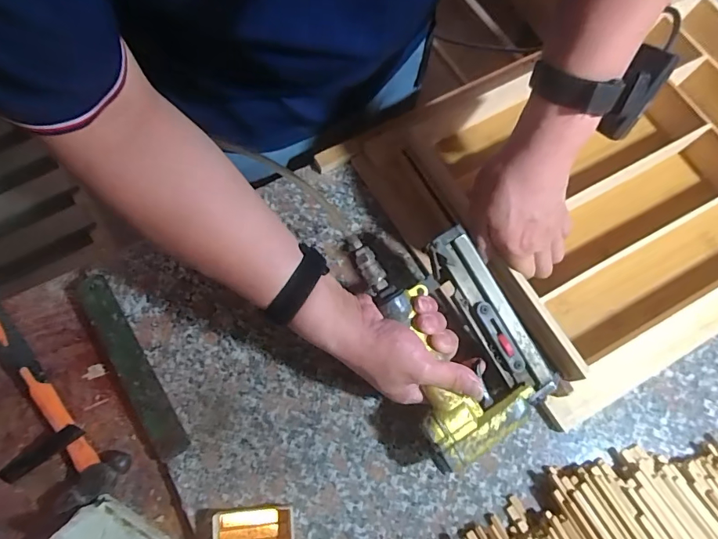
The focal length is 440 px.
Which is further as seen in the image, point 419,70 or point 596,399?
point 419,70

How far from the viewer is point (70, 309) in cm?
47.5

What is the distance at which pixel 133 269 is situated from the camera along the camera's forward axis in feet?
1.581

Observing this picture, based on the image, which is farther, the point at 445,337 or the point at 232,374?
the point at 232,374

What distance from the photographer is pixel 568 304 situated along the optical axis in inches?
19.11

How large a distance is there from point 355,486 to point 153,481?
206 millimetres

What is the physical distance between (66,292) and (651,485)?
25.50 inches

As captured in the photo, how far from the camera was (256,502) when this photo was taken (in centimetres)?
41.0

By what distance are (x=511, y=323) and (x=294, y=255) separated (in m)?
0.219

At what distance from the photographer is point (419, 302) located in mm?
404

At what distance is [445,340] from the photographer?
407mm

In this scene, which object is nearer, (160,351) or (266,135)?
(160,351)

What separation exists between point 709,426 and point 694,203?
0.838ft

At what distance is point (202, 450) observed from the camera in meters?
0.422

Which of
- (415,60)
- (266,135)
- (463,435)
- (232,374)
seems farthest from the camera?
(415,60)

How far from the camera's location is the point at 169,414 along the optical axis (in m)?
0.431

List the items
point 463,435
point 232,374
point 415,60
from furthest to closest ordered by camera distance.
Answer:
1. point 415,60
2. point 232,374
3. point 463,435

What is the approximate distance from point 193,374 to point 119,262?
16.0 centimetres

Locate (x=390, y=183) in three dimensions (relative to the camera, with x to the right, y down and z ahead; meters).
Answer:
(0.036, -0.101, 0.534)

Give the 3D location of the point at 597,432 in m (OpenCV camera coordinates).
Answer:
(0.248, 0.172, 0.463)

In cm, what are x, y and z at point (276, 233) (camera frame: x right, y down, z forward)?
(-7.1, -3.0, 36.3)

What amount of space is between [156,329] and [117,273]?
0.276 ft

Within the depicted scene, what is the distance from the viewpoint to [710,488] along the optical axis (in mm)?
431
